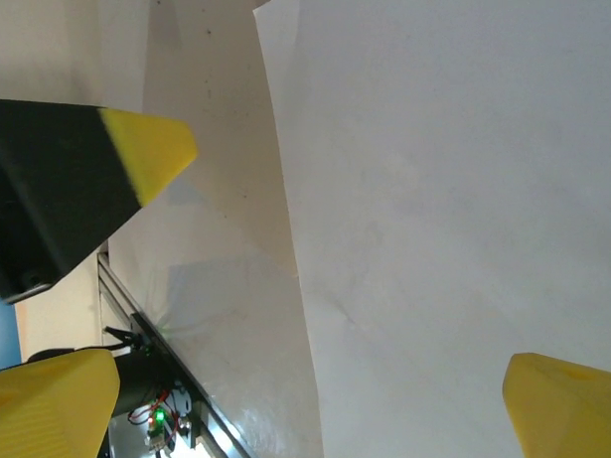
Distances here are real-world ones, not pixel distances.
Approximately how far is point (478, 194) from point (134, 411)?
49.2 cm

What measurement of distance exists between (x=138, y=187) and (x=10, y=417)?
3.48 inches

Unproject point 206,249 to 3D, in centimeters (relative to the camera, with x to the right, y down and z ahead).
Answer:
(-8.4, 1.8, 33.2)

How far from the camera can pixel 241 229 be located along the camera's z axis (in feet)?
0.92

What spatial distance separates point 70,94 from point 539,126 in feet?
2.19

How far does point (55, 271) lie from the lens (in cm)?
13.3

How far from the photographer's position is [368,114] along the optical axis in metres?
0.18

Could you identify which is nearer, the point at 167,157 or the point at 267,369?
the point at 167,157

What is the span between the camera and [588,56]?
0.368ft

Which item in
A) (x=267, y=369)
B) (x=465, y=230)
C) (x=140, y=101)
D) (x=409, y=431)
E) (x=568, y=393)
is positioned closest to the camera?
(x=568, y=393)

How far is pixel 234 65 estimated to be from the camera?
26.4cm

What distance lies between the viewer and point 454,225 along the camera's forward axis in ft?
0.50

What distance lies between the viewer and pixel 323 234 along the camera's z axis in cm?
21.2

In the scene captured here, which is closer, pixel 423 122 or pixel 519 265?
pixel 519 265

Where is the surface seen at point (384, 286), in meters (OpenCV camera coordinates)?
(0.037, 0.027, 0.182)

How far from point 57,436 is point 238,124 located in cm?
22.3

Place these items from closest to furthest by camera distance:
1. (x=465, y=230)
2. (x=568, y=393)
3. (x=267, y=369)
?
1. (x=568, y=393)
2. (x=465, y=230)
3. (x=267, y=369)

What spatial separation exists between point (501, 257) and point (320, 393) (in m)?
0.14

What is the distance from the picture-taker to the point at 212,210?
314 mm

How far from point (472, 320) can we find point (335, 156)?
0.326 feet

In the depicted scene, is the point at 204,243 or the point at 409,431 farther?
the point at 204,243

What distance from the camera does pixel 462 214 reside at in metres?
0.15

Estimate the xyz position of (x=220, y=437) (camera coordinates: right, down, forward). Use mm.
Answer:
(-78, 191, 354)
